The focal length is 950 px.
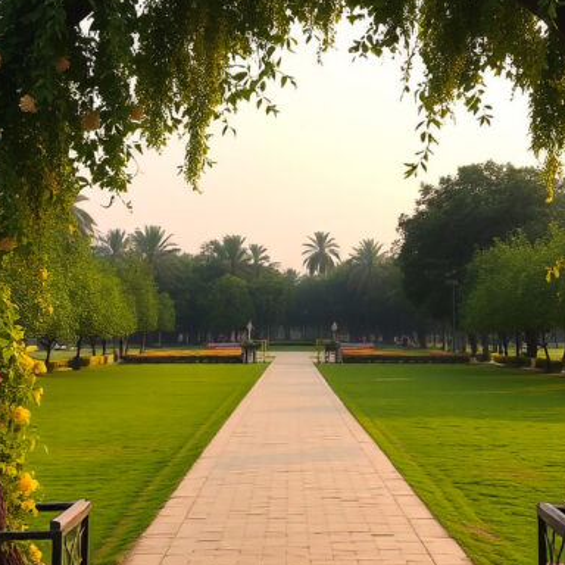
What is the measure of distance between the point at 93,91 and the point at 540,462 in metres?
10.4

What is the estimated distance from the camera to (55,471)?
44.6ft

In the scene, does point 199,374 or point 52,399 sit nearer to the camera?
point 52,399

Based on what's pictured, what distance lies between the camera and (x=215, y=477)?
12.9 meters

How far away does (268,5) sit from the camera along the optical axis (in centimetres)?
643

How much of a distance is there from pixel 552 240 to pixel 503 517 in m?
30.9

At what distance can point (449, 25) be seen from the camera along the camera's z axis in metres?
6.34

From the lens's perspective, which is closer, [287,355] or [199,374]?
[199,374]

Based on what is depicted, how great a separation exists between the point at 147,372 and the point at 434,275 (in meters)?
23.7

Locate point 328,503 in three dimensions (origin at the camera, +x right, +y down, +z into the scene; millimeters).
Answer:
(528, 2510, 10925)

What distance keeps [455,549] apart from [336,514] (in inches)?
77.4

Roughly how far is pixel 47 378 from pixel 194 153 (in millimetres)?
34392

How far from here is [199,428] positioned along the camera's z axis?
19.4 meters

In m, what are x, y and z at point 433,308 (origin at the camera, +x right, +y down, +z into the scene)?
(10.01, 1.68, 63.16)

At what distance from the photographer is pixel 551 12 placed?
5.76m

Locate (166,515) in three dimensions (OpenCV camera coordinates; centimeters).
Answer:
(-122, 246, 1019)

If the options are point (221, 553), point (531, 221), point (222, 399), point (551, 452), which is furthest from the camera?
point (531, 221)

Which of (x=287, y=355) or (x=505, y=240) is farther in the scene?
(x=287, y=355)

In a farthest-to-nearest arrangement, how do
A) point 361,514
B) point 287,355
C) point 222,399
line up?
point 287,355, point 222,399, point 361,514

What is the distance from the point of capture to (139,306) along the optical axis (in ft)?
198

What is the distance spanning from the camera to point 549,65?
21.3 ft

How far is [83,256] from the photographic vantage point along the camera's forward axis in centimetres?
4389

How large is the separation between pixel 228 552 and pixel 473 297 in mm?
40132
